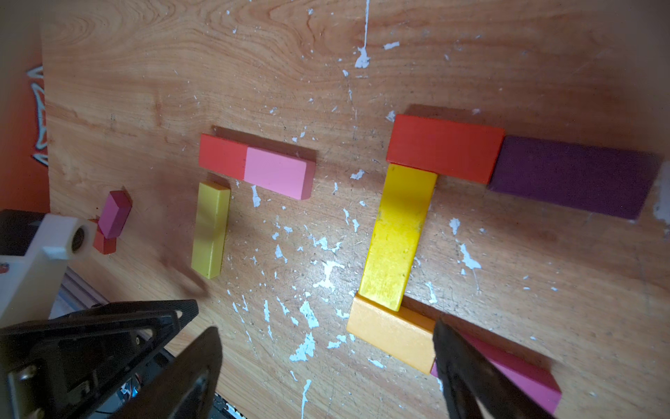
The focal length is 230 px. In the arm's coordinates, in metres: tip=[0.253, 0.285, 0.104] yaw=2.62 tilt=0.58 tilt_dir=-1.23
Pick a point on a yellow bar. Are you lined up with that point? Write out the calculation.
Yellow bar: pixel (410, 184)
Spot straight below the gripper: (378, 273)
Gap right in the picture ≈ 0.019 m
Gap up in the picture ≈ 0.058 m
Picture right, in the arm's axes = (cos(yaw), sin(yaw)) = (cos(2.62), sin(2.62)) = (-0.867, 0.498)
Picture up, in the arm's axes = (-sin(yaw), cos(yaw)) = (-0.498, -0.867)
Move = gap right · picture right + gap up · picture up = 0.019 · (-0.867, 0.498) + 0.058 · (-0.498, -0.867) = (-0.045, -0.041) m
Target = tip + move = (0.253, 0.285) + (-0.045, -0.041) = (0.208, 0.244) m
Distance to move = √((-0.045)² + (-0.041)²) = 0.061 m
Lined up (within 0.02 m)? 0.061 ≥ 0.02, so no
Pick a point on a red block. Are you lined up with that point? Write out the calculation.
Red block: pixel (438, 146)
Spot straight below the gripper: (378, 273)
Gap right in the picture ≈ 0.033 m
Gap up in the picture ≈ 0.079 m
Picture right, in the arm's axes = (cos(yaw), sin(yaw)) = (cos(2.62), sin(2.62)) = (-0.867, 0.498)
Picture up, in the arm's axes = (-sin(yaw), cos(yaw)) = (-0.498, -0.867)
Move = gap right · picture right + gap up · picture up = 0.033 · (-0.867, 0.498) + 0.079 · (-0.498, -0.867) = (-0.068, -0.052) m
Target = tip + move = (0.253, 0.285) + (-0.068, -0.052) = (0.185, 0.233) m
Distance to move = √((-0.068)² + (-0.052)²) = 0.086 m
Lined up (within 0.02 m)? 0.086 ≥ 0.02, so no
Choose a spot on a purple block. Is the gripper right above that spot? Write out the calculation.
Purple block: pixel (596, 179)
Spot straight below the gripper: (378, 273)
Gap right in the picture ≈ 0.104 m
Gap up in the picture ≈ 0.061 m
Picture right, in the arm's axes = (cos(yaw), sin(yaw)) = (cos(2.62), sin(2.62)) = (-0.867, 0.498)
Picture up, in the arm's axes = (-sin(yaw), cos(yaw)) = (-0.498, -0.867)
Move = gap right · picture right + gap up · picture up = 0.104 · (-0.867, 0.498) + 0.061 · (-0.498, -0.867) = (-0.121, -0.001) m
Target = tip + move = (0.253, 0.285) + (-0.121, -0.001) = (0.132, 0.284) m
Distance to move = √((-0.121)² + (-0.001)²) = 0.121 m
Lined up (within 0.02 m)? 0.121 ≥ 0.02, so no
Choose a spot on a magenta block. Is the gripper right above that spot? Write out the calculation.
Magenta block: pixel (117, 204)
Spot straight below the gripper: (378, 273)
Gap right in the picture ≈ -0.343 m
Gap up in the picture ≈ 0.028 m
Picture right, in the arm's axes = (cos(yaw), sin(yaw)) = (cos(2.62), sin(2.62)) = (-0.867, 0.498)
Picture up, in the arm's axes = (-sin(yaw), cos(yaw)) = (-0.498, -0.867)
Move = gap right · picture right + gap up · picture up = -0.343 · (-0.867, 0.498) + 0.028 · (-0.498, -0.867) = (0.283, -0.195) m
Target = tip + move = (0.253, 0.285) + (0.283, -0.195) = (0.536, 0.090) m
Distance to move = √(0.283² + (-0.195)²) = 0.344 m
Lined up (within 0.02 m)? 0.344 ≥ 0.02, so no
